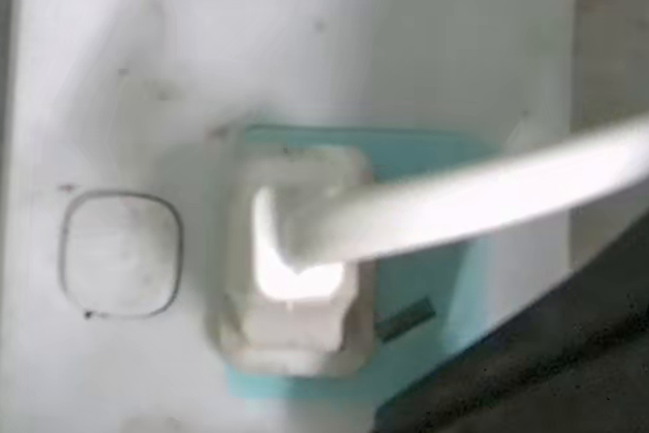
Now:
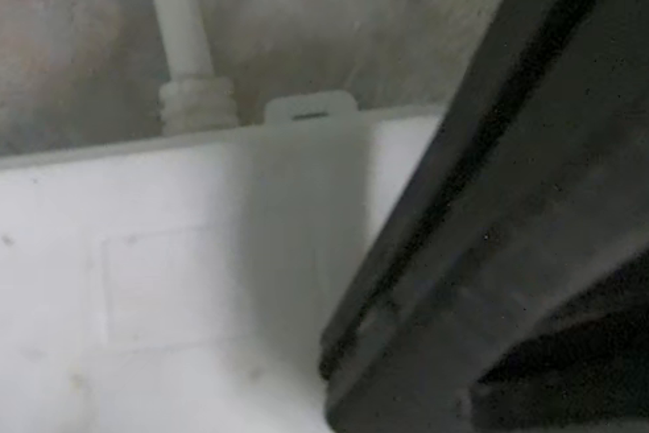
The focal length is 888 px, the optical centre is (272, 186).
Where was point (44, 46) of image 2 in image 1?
out of view
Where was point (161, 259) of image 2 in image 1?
out of view
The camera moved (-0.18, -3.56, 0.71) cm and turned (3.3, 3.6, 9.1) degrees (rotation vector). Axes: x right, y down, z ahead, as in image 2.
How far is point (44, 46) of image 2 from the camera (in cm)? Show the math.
In image 1: out of view, so can't triangulate
Depth ≈ 14.9 cm
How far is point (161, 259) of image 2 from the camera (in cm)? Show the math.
In image 1: out of view, so can't triangulate
Depth ≈ 11.6 cm
